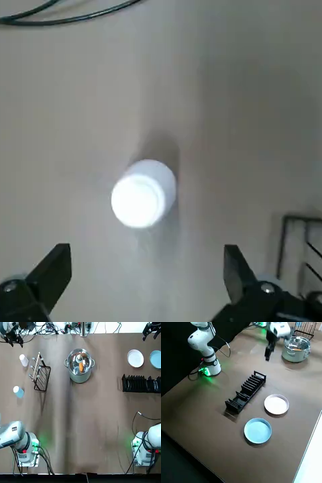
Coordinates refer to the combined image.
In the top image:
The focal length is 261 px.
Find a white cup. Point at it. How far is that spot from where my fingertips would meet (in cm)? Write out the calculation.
Where the fingertips would meet: at (149, 249), depth ≈ 15.6 cm
White cup: at (143, 192), depth ≈ 25.8 cm
Forward = object depth - fingertip depth = 25.8 - 15.6 = 10.2 cm
Right of the fingertips ≈ -1.1 cm
Down from the fingertips ≈ -2.4 cm
Distance = sqrt(forward^2 + right^2 + down^2) = sqrt(10.2^2 + (-1.1)^2 + (-2.4)^2) = 10.5 cm
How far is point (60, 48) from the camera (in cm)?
34.1
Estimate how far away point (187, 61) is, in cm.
33.0
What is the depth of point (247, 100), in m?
0.327
